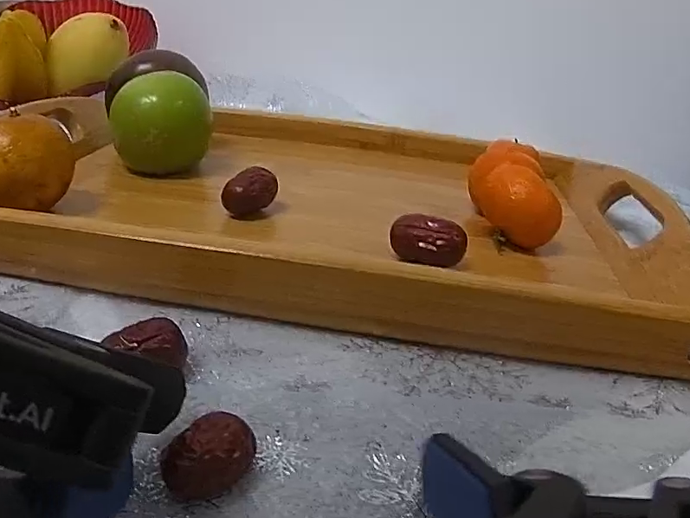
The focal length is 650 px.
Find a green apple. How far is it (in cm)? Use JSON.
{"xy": [162, 116], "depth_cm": 33.1}
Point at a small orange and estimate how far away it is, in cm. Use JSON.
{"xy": [518, 198], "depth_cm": 27.8}
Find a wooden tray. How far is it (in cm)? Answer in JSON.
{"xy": [595, 300], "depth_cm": 20.2}
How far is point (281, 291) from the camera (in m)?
0.225
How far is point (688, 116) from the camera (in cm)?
66.9
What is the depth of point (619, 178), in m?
0.347
